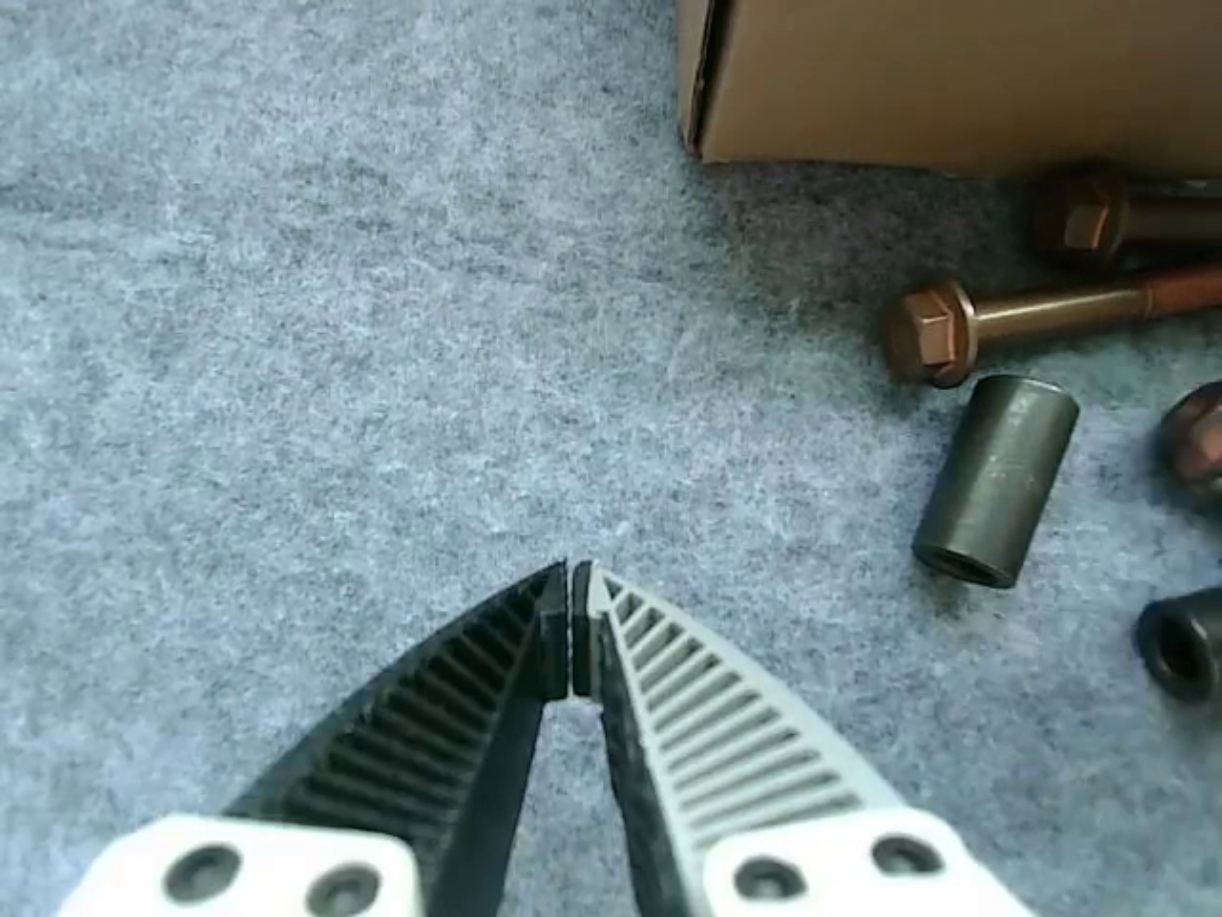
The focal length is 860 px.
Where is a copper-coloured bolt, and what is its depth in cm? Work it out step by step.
Pixel: (1190, 434)
Opposite edges: (1190, 394), (1190, 490)
Apparent span = 490 − 394 = 96 px
Actual span ≈ 1.6 cm
Depth = focal length × actual span / apparent span = 860 × 1.6 / 96 = 14.3 cm
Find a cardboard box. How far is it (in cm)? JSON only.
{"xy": [986, 86], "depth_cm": 13.8}
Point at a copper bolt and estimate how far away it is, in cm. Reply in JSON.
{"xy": [936, 333], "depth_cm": 14.2}
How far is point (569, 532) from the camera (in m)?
0.147
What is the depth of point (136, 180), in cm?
15.7
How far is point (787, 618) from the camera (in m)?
0.146
